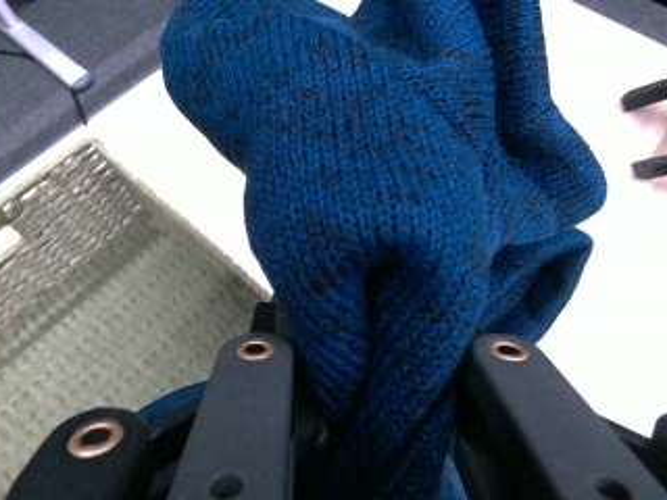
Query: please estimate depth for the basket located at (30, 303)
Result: 38.5 centimetres
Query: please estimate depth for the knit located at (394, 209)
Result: 7.0 centimetres
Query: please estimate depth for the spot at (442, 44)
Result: 8.6 centimetres
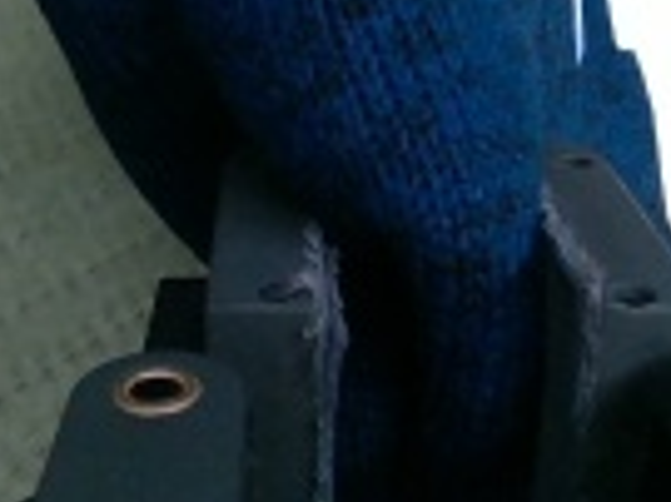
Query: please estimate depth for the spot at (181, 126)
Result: 11.4 centimetres
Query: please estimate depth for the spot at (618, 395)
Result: 8.0 centimetres
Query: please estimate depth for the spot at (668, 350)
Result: 7.9 centimetres
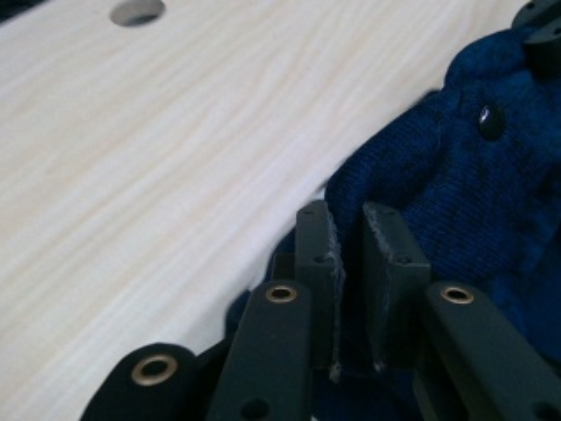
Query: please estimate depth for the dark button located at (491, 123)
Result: 11.9 centimetres
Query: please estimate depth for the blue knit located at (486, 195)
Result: 10.8 centimetres
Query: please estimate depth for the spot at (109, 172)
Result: 25.8 centimetres
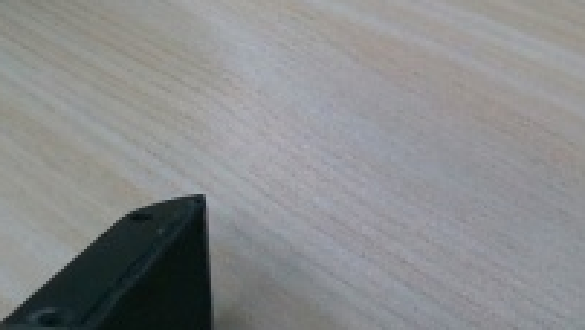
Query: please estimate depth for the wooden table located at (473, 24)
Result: 13.3 centimetres
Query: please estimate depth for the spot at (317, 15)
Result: 14.0 centimetres
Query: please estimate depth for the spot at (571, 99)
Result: 12.1 centimetres
